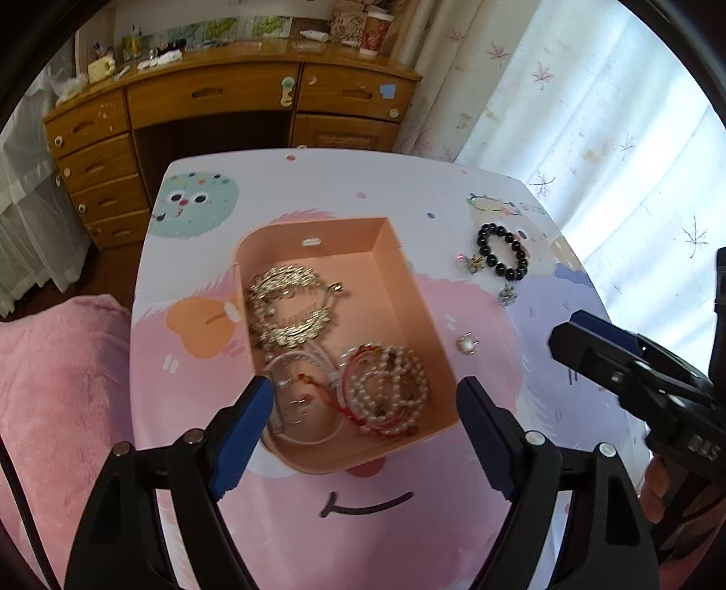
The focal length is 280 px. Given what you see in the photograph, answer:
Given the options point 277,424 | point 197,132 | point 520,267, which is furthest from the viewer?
point 197,132

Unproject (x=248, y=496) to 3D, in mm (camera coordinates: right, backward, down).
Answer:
(-77, -147, 129)

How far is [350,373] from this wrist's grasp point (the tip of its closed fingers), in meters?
0.064

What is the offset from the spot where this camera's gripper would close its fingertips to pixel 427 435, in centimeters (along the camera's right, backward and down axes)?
(4.2, -3.0, 4.5)

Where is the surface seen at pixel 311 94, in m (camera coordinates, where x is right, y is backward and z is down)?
(-0.136, -0.590, -0.582)

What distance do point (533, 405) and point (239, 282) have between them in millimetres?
290

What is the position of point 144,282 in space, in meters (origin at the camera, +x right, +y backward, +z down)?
(-0.199, -0.198, -0.024)

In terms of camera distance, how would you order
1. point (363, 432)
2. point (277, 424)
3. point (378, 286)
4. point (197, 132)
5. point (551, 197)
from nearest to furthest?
point (277, 424) < point (363, 432) < point (378, 286) < point (551, 197) < point (197, 132)

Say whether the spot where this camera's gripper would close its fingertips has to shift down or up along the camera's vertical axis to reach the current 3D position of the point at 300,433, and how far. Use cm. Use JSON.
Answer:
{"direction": "down", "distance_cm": 5.1}

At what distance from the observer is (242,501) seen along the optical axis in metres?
0.144

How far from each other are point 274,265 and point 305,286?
0.033m

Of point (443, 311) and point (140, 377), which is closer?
point (140, 377)

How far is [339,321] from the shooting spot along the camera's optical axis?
0.748 ft

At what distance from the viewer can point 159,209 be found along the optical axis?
0.778 ft

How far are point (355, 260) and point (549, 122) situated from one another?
54.6cm

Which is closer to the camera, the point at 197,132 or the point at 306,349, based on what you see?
the point at 306,349

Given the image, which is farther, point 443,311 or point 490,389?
point 443,311

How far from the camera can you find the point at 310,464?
160 millimetres

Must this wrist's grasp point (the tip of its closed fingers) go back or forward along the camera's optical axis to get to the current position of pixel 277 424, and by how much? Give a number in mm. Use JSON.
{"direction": "forward", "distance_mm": 30}

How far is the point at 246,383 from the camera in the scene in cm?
18.7

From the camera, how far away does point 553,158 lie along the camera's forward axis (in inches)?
16.10

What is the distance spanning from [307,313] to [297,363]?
1.57 inches

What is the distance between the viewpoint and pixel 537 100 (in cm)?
37.2

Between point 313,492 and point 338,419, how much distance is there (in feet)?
0.189

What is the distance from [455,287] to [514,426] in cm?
22.3

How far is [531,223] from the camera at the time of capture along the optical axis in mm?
413

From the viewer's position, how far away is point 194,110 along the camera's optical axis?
508mm
